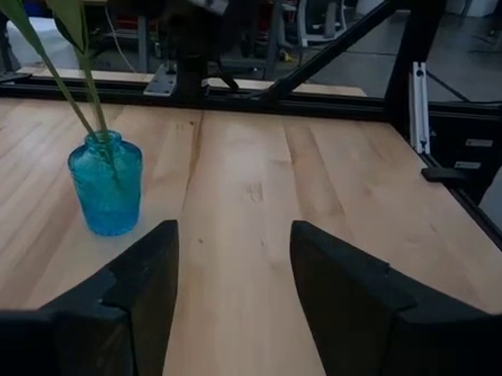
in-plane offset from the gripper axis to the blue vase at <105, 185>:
Left by 102 millimetres / down by 64 millimetres.
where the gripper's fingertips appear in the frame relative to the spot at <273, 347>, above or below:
Above.
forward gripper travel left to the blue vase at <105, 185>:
210 millimetres.
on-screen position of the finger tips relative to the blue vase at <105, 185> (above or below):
Below.
